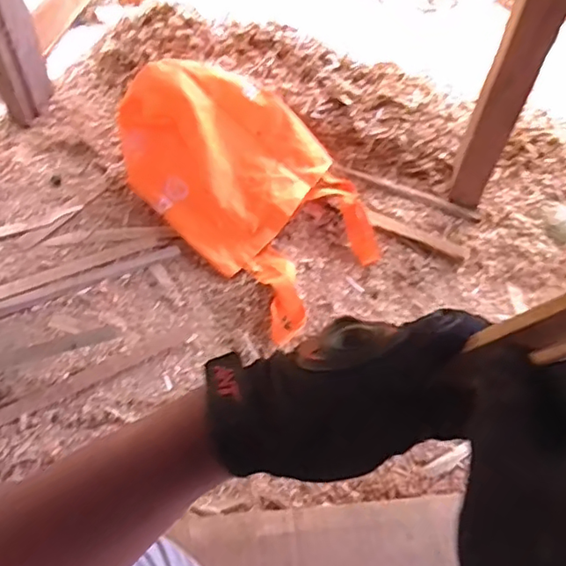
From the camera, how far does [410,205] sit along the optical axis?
0.974 m

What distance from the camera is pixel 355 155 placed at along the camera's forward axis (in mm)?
991

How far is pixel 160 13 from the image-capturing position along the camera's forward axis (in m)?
1.006

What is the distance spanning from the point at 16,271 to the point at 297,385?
76.2cm

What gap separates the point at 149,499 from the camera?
0.305 meters

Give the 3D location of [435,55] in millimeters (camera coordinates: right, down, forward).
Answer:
(588, -876, 2139)

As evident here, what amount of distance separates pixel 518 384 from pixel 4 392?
74.1 centimetres

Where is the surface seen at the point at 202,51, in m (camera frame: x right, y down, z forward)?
(-0.147, -0.423, 1.014)

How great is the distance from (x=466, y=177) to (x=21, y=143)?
0.807 m

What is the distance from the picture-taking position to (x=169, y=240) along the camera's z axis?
0.943 m

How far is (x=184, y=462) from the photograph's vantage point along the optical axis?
0.301 meters

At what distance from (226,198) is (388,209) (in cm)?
28.6

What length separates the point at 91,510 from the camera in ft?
0.986

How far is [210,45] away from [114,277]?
463mm

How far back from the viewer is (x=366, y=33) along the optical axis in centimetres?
213.4

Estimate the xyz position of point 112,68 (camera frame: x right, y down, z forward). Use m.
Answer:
(-0.320, -0.402, 1.037)

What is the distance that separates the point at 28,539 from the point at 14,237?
29.13 inches

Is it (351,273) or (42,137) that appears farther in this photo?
(42,137)

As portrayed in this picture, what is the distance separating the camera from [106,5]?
1.743 metres

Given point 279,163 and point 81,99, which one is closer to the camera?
point 279,163

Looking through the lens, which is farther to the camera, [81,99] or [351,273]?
[81,99]
